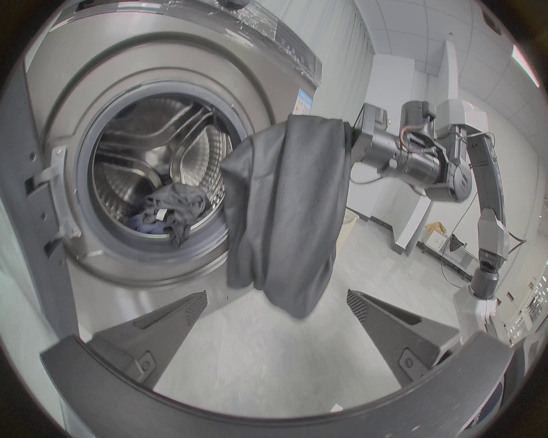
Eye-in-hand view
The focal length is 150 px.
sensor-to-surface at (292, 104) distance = 28.6cm
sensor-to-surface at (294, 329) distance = 48.2cm
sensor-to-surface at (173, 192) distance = 32.6cm
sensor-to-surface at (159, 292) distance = 26.5cm
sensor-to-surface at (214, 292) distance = 41.3cm
